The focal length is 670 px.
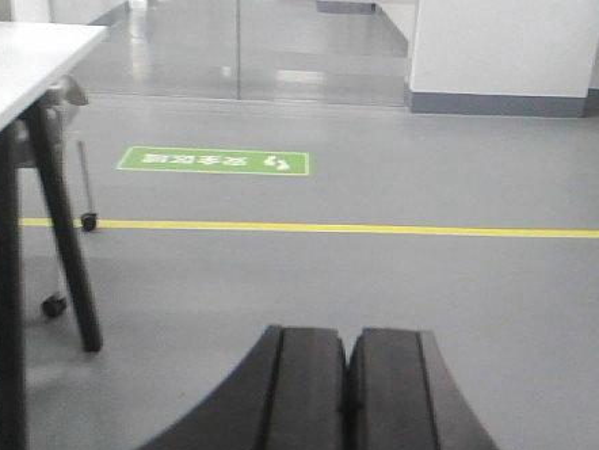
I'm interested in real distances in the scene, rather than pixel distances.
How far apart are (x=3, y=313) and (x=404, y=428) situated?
3.451ft

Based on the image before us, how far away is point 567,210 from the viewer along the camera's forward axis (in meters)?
2.662

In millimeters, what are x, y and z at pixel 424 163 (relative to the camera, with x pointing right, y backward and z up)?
(585, -3107, 288)

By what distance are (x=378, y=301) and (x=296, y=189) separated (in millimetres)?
647

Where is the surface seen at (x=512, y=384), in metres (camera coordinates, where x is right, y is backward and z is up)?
(0.518, -1.607, -0.387)

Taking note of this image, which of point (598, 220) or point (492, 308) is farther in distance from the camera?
point (598, 220)

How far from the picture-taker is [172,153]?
304.5 centimetres

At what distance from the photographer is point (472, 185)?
9.470 feet

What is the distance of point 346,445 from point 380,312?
1735 millimetres

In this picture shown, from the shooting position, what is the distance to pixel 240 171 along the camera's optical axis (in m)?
2.834

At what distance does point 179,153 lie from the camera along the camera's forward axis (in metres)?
3.037

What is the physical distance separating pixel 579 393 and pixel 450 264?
2.225 ft

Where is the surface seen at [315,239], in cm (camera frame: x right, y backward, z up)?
(4.6, -196.9, -4.2)

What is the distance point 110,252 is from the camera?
2135 millimetres

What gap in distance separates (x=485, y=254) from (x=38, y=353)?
142.5cm

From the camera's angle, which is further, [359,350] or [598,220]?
[598,220]

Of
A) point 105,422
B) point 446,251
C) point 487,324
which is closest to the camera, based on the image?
point 105,422

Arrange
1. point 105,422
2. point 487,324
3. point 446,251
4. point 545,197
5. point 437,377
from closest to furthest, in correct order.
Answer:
point 437,377 → point 105,422 → point 487,324 → point 446,251 → point 545,197

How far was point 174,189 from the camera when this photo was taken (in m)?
2.583

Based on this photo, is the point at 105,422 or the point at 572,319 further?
the point at 572,319

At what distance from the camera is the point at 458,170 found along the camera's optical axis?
9.990 ft

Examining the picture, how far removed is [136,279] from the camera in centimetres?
191.9
